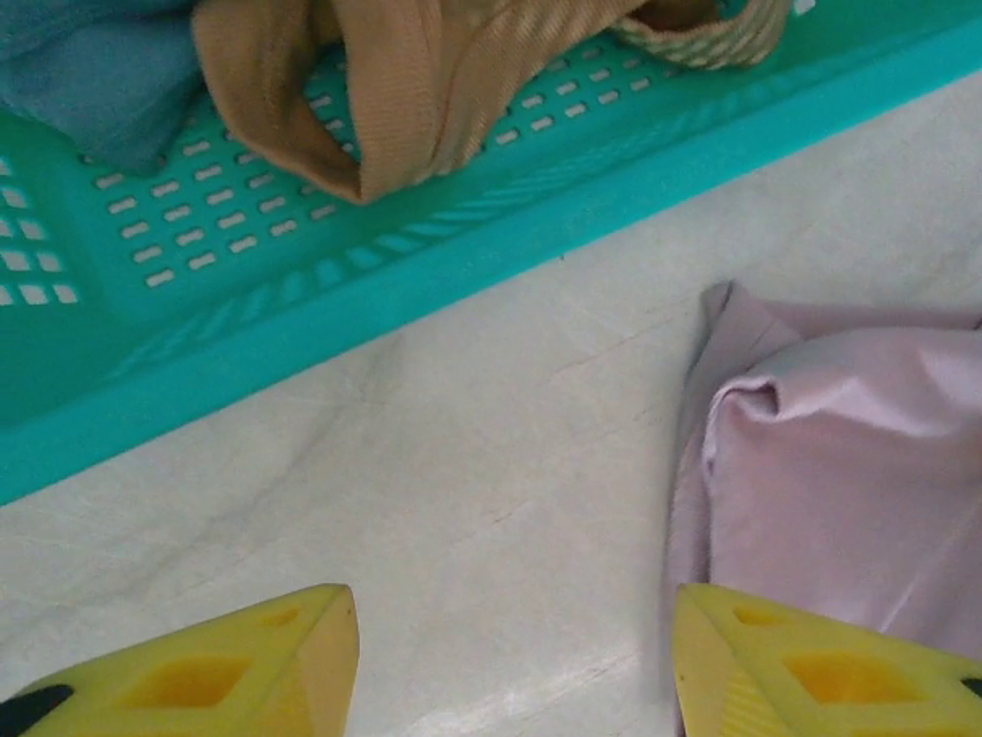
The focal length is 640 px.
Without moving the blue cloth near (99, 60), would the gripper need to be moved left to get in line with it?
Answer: yes
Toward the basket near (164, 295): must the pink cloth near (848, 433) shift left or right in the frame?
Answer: left
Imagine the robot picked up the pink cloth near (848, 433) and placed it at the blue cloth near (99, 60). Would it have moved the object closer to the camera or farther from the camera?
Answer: closer
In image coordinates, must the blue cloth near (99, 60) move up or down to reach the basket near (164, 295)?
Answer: down
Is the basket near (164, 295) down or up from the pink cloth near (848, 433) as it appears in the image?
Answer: up
